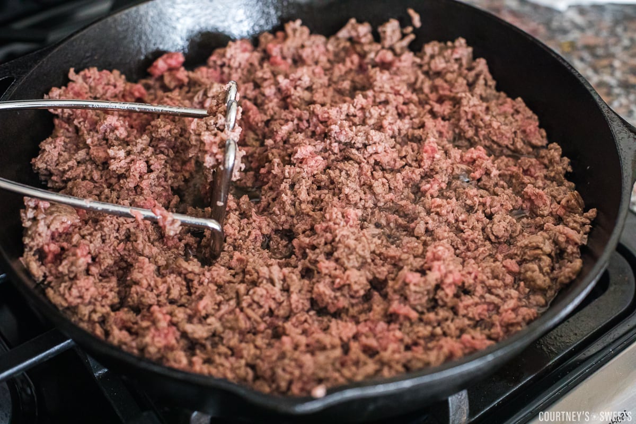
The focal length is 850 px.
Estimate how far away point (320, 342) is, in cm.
36.5
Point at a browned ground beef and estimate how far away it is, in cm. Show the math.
Pixel: (330, 220)
Edges: (23, 220), (592, 211)
Size in the image = sqrt((592 - 23)**2 + (220 - 211)**2) = 569 px
Actual size ~ 28.0 cm
Depth = focal length * actual size / size in the image = 850 * 28.0 / 569 = 41.8 cm
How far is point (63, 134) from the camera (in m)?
0.451
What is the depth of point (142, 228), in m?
0.406
